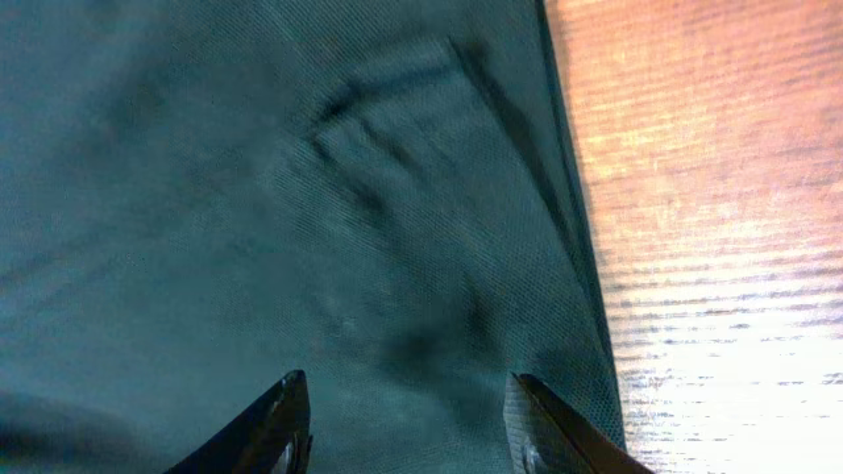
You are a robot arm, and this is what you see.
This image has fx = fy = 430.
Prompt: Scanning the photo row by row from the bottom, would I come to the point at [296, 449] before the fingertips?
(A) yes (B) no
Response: (A) yes

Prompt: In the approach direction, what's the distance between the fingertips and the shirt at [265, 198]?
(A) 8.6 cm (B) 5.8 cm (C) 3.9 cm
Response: (C) 3.9 cm

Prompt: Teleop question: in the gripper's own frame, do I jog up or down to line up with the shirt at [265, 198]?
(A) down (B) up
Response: (B) up

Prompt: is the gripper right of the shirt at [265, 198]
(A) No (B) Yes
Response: (B) Yes

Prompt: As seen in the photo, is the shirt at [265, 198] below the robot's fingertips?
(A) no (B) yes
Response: (A) no

